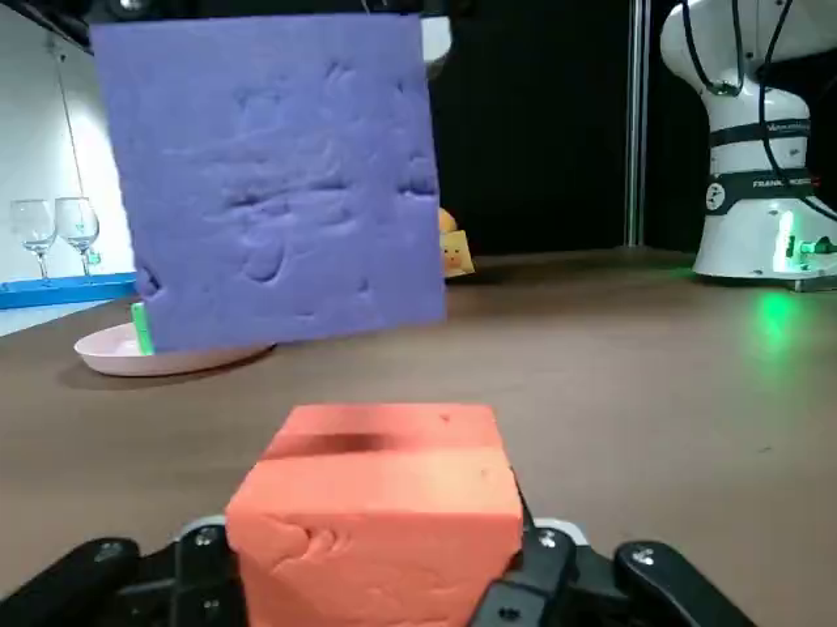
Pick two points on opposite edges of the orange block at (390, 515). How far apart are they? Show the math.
Actual size ≈ 5.7 cm
Edges: (226, 515), (521, 515)
Size in pixels = 521 − 226 = 295 px
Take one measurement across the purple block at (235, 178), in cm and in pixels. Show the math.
Actual size ≈ 6.0 cm
Edges: (122, 191), (433, 158)
Size in pixels = √((433 − 122)² + (191 − 158)²) = 313 px
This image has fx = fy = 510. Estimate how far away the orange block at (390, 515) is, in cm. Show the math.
Depth = focal length × actual size ÷ size in pixels = 510 × 5.7 ÷ 295 = 9.9 cm
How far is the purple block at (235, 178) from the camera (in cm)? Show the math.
Depth = focal length × actual size ÷ size in pixels = 510 × 6.0 ÷ 313 = 9.8 cm
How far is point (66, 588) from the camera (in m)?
0.09
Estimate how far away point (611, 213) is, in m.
1.35
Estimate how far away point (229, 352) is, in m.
0.43
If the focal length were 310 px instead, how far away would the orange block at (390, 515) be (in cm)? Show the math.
Depth = focal length × actual size ÷ size in pixels = 310 × 5.7 ÷ 295 = 6.0 cm
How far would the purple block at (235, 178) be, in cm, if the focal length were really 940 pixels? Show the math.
Depth = focal length × actual size ÷ size in pixels = 940 × 6.0 ÷ 313 = 18.0 cm
